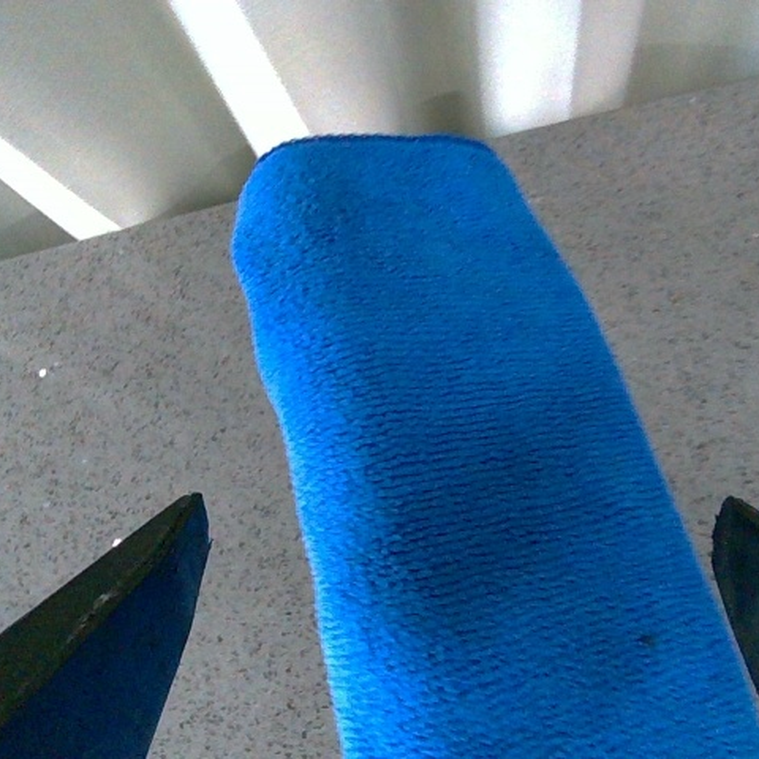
The gap between the jaw tips and the blue towel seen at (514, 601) is about 0.041 metres.
